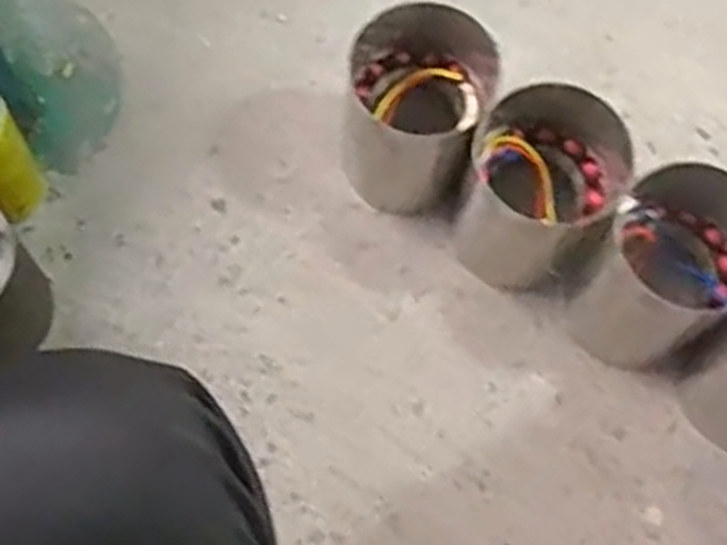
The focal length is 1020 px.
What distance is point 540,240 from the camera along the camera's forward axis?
855 mm

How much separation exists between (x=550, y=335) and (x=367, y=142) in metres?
0.237

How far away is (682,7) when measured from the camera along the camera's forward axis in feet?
3.381

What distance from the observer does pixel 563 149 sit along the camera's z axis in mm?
878

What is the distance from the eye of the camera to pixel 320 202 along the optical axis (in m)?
0.946

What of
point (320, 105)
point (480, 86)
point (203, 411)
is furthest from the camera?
point (320, 105)

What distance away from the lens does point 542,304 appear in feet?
3.066

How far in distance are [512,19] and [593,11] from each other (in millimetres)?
82

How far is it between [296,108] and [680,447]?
1.506 ft

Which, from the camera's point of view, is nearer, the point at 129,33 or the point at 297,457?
the point at 297,457

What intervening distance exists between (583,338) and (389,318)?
0.169 m

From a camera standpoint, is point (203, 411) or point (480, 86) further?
point (480, 86)

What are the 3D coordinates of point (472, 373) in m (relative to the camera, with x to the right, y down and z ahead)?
(0.095, 0.088, 0.900)

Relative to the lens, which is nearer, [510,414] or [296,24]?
[510,414]

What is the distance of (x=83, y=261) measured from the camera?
2.982 ft

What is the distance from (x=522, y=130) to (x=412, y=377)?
0.757 ft

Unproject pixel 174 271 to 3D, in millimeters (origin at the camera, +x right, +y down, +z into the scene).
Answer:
(-170, -1, 913)

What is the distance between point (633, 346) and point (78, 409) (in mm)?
597

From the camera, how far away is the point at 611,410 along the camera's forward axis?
2.936ft

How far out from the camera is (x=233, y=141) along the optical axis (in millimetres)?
958

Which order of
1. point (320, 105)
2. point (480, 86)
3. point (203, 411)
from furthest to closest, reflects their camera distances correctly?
point (320, 105) → point (480, 86) → point (203, 411)

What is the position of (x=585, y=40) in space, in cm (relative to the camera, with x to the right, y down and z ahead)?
(21.1, -22.1, 100.1)

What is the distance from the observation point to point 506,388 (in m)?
0.895
